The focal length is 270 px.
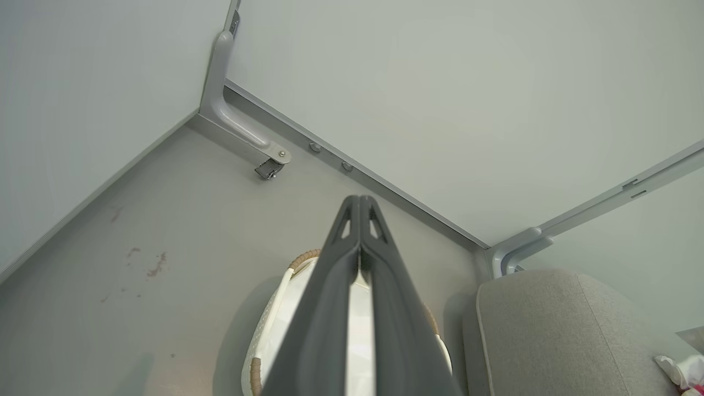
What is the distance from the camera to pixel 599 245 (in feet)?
2.564

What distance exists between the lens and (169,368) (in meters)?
0.357

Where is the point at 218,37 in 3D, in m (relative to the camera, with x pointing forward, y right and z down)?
(0.429, -0.219, -0.249)

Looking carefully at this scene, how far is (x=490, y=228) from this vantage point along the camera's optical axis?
0.811m

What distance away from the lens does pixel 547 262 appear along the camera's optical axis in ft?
2.876

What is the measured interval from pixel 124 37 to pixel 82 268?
1.071 feet

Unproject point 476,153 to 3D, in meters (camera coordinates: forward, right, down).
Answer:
(0.646, 0.297, -0.089)

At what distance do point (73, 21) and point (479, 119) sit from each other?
2.088ft

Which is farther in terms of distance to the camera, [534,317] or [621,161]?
[621,161]

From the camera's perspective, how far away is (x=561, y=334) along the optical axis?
45.5 centimetres

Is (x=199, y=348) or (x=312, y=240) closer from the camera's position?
(x=199, y=348)

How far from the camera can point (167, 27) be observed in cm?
30.2

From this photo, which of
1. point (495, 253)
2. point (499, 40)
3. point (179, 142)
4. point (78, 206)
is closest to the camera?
point (78, 206)

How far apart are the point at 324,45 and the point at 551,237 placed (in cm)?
82.5

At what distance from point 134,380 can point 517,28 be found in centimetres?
79.5

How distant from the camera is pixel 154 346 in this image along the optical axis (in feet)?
1.188

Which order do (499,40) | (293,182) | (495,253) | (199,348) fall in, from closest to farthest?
(199,348) → (499,40) → (293,182) → (495,253)

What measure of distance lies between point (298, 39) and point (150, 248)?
0.467 m

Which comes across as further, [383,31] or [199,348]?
[383,31]

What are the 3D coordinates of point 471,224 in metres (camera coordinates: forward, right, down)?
(0.815, 0.360, 0.106)

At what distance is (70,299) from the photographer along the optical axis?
0.338m

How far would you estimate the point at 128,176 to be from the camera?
0.462 m

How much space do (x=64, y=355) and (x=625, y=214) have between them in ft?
3.838
